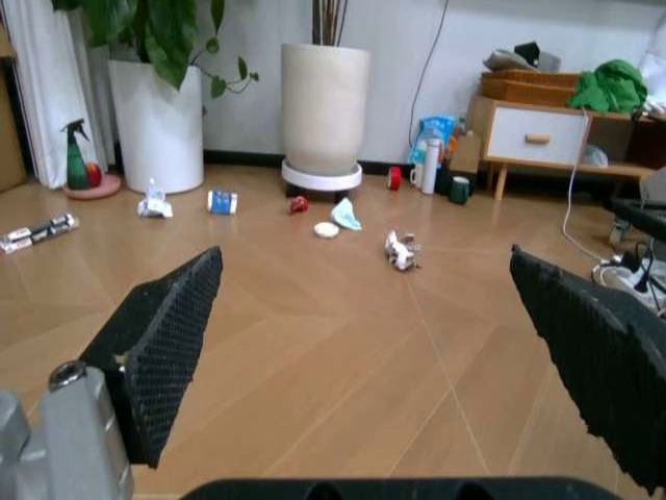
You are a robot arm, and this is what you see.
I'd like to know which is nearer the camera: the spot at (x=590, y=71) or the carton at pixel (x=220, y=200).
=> The carton at pixel (x=220, y=200) is closer to the camera.
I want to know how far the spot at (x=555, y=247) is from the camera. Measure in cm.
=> Around 134.3 centimetres.
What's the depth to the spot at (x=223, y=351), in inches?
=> About 29.1 inches from the camera.
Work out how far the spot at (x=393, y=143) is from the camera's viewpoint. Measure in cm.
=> It's 195.7 centimetres away.
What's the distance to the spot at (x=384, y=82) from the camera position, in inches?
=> Around 73.1 inches.
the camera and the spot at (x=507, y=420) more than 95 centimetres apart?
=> Nope
